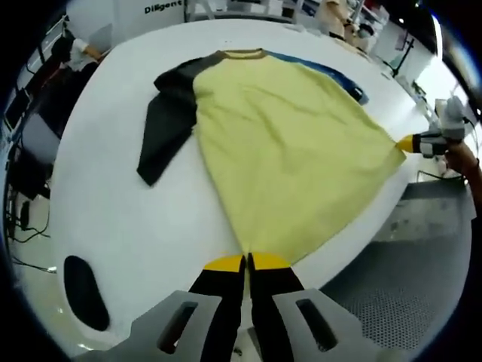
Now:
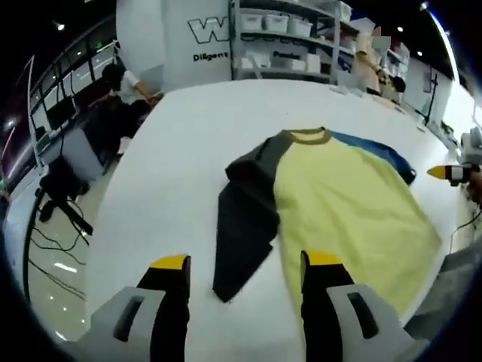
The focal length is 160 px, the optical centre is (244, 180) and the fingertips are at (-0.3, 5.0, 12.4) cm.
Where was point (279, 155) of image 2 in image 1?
[207, 66]
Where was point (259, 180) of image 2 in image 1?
[182, 84]
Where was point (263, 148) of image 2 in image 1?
[191, 62]
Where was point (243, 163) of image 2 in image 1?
[167, 72]
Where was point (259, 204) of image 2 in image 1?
[181, 101]
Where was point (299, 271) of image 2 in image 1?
[219, 150]
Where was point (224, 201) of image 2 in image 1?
[152, 106]
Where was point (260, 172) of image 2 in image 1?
[182, 76]
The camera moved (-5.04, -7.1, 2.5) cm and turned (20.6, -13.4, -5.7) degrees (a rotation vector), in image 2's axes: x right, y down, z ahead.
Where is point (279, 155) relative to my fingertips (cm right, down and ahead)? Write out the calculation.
Same point in image 1: (207, 66)
Lens distortion: too large to triangulate
Depth ≈ 28.9 cm
Right of the camera ≈ 6.6 cm
Down from the camera ≈ -4.6 cm
Offset = (right, down, depth) - fingertips = (6.6, -4.6, 28.9) - (-0.3, 5.0, 12.4) = (6.9, -9.6, 16.5) cm
Between the fingers? no
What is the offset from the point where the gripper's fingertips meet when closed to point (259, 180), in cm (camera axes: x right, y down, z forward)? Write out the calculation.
Same point in image 1: (182, 84)
Lens distortion: too large to triangulate
Depth ≈ 22.3 cm
Right of the camera = (x - centre x) × depth / focal length = (259 - 244) × 22.3 / 160 = 2.1 cm
Down from the camera = (y - centre y) × depth / focal length = (180 - 180) × 22.3 / 160 = 0.0 cm
Offset = (right, down, depth) - fingertips = (2.1, 0.0, 22.3) - (-0.3, 5.0, 12.4) = (2.4, -5.0, 9.9) cm
Between the fingers? no
